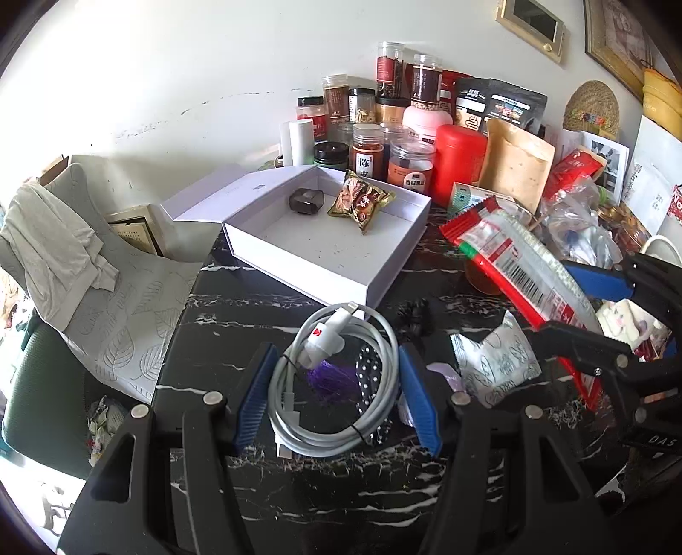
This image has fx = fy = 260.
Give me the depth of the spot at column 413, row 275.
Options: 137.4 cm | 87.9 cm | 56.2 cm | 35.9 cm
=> 35.9 cm
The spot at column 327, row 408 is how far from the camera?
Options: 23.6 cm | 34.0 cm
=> 23.6 cm
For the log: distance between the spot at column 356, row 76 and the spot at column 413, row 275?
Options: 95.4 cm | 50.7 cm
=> 50.7 cm
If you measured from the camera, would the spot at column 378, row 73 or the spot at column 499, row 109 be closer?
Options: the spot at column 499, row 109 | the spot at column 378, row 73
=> the spot at column 499, row 109
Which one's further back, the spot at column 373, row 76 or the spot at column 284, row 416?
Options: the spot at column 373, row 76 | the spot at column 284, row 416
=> the spot at column 373, row 76
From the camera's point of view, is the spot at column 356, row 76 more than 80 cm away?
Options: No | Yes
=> No
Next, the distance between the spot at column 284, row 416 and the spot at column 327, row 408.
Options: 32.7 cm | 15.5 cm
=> 15.5 cm
